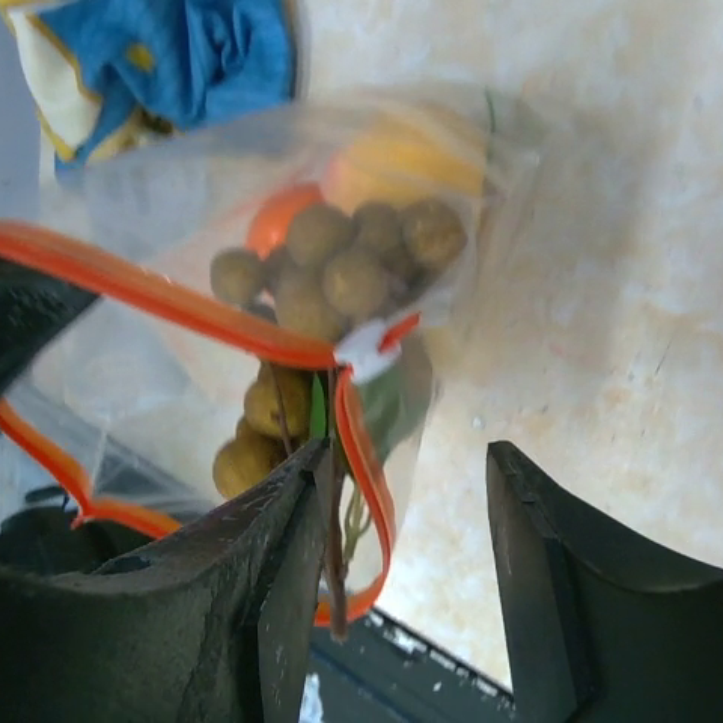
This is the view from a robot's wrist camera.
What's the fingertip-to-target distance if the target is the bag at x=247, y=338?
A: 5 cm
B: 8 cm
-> A
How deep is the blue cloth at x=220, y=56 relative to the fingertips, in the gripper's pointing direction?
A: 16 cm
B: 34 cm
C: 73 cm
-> B
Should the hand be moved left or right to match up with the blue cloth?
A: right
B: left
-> B
